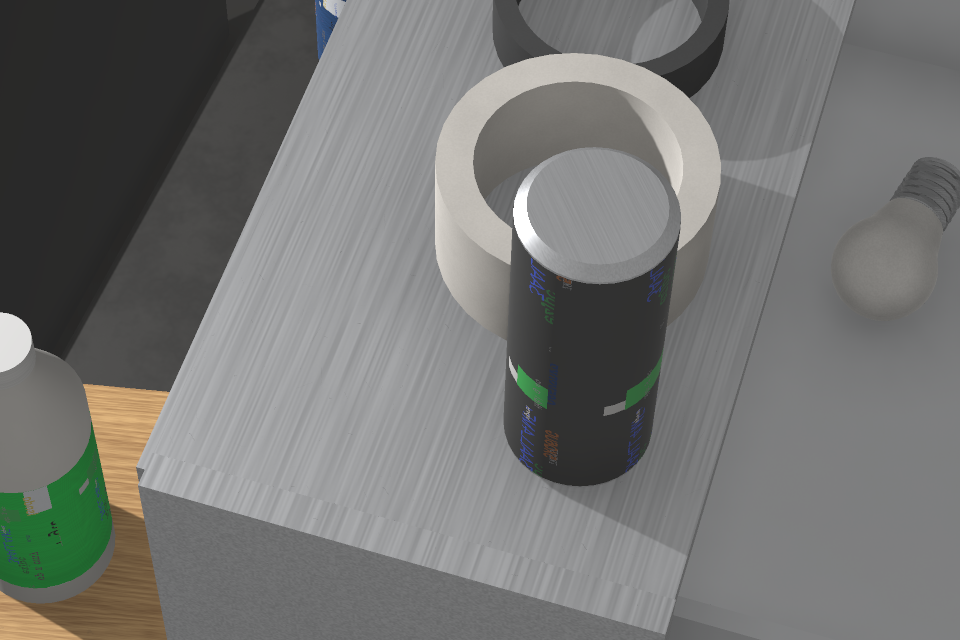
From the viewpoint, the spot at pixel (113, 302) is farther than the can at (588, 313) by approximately 18.1 inches.
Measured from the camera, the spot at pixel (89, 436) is 42.9 inches away.
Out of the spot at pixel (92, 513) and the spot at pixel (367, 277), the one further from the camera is the spot at pixel (92, 513).
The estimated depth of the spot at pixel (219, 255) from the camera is 50.0 inches.
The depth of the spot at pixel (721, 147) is 38.4 inches.
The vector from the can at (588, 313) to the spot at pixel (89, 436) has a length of 14.3 inches.
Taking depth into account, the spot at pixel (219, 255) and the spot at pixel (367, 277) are 13.6 inches apart.
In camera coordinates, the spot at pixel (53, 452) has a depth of 41.9 inches.
